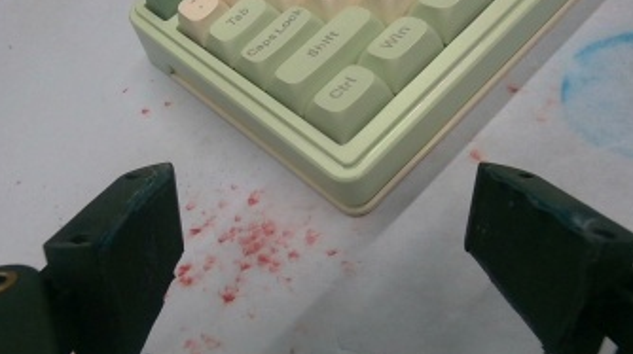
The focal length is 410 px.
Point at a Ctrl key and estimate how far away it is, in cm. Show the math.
Pixel: (351, 97)
Edge pixels: (321, 128), (375, 74)
Size in the image = √((375 - 321)² + (128 - 74)²) = 76 px
Physical size ≈ 2.2 cm
Depth = focal length · physical size / size in the image = 410 · 2.2 / 76 = 11.9 cm
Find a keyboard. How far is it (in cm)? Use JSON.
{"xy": [345, 72], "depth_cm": 12.5}
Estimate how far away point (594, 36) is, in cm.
13.8
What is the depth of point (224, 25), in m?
0.148
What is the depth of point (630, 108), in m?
0.124
